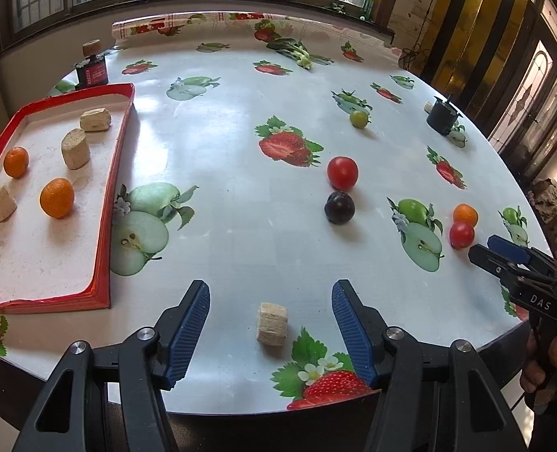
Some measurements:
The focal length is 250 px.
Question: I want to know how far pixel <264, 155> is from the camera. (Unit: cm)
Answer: Approx. 25.2 centimetres

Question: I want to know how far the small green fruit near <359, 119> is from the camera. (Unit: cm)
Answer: Approx. 31.8 centimetres

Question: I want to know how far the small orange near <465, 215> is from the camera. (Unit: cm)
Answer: Approx. 23.3 centimetres

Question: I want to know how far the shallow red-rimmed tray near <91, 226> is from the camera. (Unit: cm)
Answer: Approx. 16.4 centimetres

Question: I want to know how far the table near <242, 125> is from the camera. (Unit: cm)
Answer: Approx. 27.8 centimetres

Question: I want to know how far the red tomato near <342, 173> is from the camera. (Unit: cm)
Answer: Approx. 22.5 centimetres

